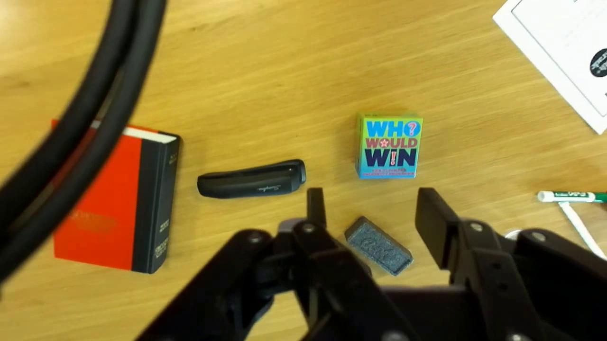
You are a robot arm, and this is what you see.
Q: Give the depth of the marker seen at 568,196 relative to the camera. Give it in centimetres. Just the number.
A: 60.6
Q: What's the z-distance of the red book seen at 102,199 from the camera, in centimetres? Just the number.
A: 52.9
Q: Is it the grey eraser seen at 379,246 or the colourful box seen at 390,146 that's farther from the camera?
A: grey eraser
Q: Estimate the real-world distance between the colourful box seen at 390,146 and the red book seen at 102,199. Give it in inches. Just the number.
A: 17.3
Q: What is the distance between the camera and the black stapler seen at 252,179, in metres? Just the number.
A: 0.536
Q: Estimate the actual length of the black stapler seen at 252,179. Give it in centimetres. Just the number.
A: 17.2
